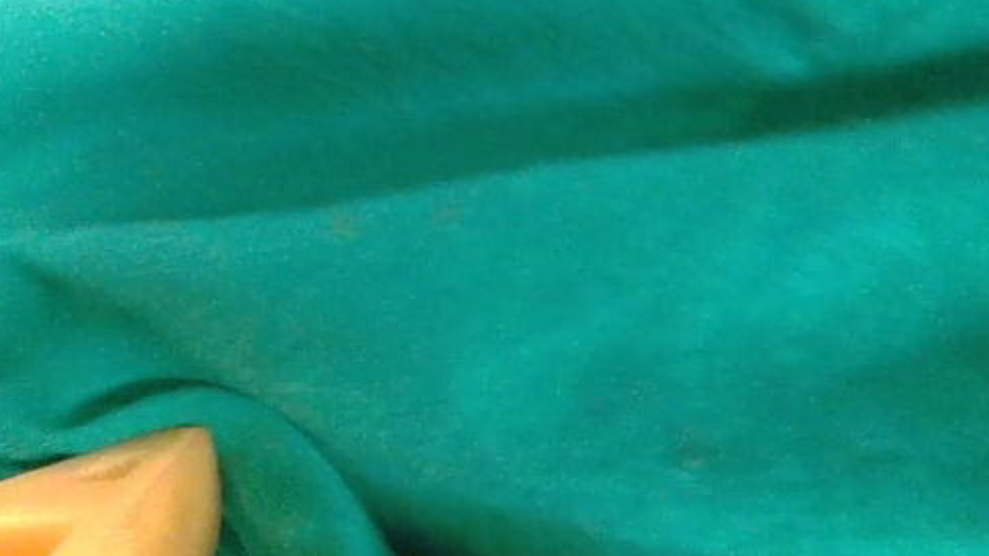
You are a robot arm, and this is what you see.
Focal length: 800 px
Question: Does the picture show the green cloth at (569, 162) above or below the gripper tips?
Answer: Above

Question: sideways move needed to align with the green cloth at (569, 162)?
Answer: 1.8 cm right

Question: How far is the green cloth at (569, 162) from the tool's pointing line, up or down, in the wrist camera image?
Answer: 2.1 cm up

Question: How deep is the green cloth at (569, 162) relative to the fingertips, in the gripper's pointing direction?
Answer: Roughly 3.8 cm

